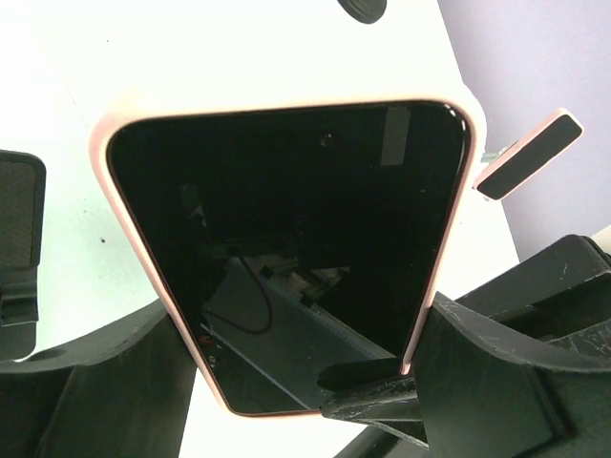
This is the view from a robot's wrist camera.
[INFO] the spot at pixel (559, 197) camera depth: 70.6 cm
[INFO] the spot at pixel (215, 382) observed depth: 10.2 cm
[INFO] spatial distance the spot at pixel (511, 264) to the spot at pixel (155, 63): 67.3 cm
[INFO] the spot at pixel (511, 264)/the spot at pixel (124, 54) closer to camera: the spot at pixel (124, 54)
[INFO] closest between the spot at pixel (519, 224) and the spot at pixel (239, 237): the spot at pixel (239, 237)
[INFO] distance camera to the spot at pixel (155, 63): 34.1 cm
